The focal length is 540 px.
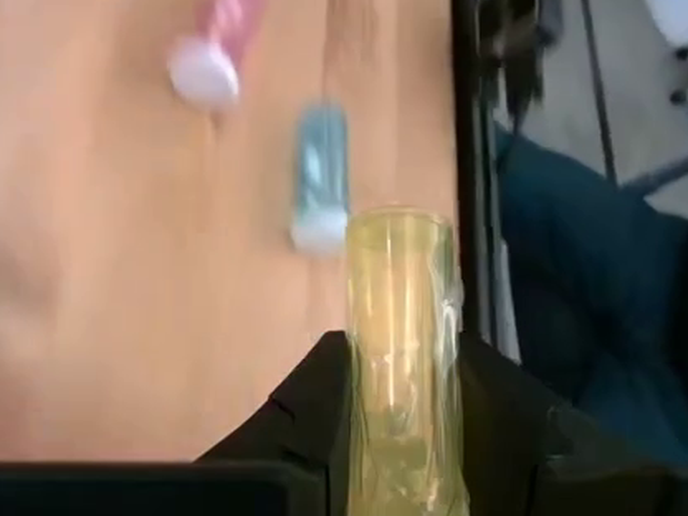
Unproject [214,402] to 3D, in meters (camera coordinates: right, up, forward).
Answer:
(-0.052, -0.058, 0.212)

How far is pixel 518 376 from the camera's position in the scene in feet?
0.27

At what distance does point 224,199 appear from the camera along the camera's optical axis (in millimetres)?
242

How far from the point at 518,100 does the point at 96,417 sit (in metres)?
0.26

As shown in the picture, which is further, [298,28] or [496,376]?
[298,28]

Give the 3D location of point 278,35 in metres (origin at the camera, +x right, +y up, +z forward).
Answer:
(-0.032, 0.108, 0.260)

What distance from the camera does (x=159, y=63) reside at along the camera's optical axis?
9.49 inches

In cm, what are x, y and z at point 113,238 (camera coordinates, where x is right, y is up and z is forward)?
(-8.9, 0.7, 20.5)

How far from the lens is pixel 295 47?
26.5 centimetres

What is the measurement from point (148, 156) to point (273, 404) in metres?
0.18

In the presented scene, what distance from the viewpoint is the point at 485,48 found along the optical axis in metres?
0.31

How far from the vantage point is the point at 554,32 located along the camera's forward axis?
287mm

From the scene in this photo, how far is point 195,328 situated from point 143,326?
21 millimetres

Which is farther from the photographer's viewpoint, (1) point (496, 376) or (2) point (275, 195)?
(2) point (275, 195)

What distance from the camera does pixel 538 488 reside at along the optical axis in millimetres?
55

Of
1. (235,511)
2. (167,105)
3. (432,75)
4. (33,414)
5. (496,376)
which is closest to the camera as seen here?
(235,511)

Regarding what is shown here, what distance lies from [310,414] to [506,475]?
0.03 m

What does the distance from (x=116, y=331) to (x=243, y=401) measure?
58 millimetres

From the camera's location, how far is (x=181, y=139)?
0.24m

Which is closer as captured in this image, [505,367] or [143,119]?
[505,367]

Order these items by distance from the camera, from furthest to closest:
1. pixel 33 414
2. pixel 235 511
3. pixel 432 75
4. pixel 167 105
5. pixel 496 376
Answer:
pixel 432 75
pixel 167 105
pixel 33 414
pixel 496 376
pixel 235 511

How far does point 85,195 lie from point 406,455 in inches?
6.58

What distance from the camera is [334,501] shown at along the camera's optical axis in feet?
0.21
